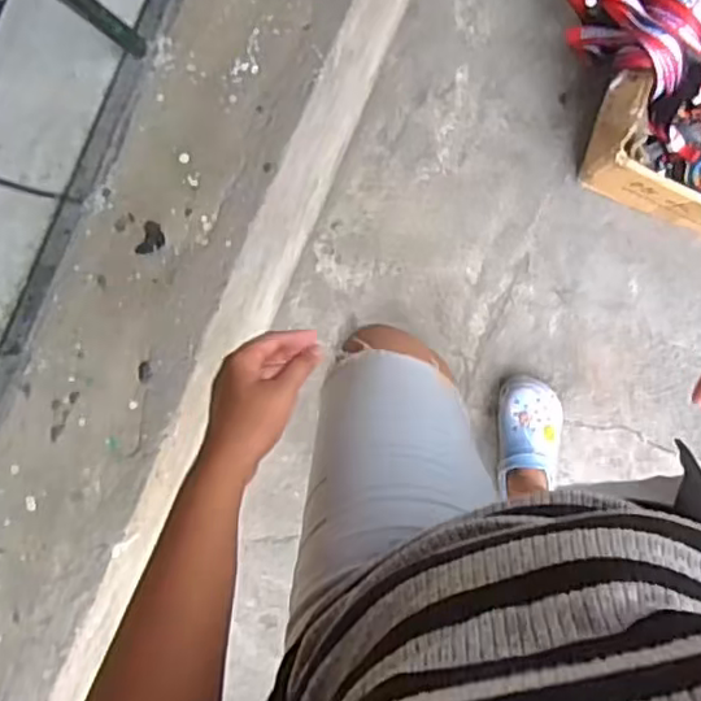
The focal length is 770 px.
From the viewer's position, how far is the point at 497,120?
1288mm

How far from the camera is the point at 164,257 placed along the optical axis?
3.300 feet

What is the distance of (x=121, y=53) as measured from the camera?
984 millimetres

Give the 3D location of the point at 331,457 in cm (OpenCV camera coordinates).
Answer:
(-1.0, 8.9, 68.3)

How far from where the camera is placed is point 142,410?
3.356 feet

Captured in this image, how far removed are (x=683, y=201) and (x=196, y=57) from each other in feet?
2.42

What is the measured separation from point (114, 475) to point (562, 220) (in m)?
0.81

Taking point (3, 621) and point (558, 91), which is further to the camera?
point (558, 91)

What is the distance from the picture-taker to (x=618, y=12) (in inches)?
41.51

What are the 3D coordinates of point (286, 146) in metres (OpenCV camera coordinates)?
(-0.074, -0.262, 0.971)

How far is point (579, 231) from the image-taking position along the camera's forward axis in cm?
129.0

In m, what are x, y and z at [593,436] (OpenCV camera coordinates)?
(0.439, 0.148, 1.328)

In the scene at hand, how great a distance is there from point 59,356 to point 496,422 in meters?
0.69

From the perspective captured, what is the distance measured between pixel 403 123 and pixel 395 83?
72 millimetres

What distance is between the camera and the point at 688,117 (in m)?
1.19

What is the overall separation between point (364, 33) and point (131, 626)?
847 mm

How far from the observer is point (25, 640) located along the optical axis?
1067mm

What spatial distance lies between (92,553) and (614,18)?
1024 millimetres

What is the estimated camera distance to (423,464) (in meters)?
0.63
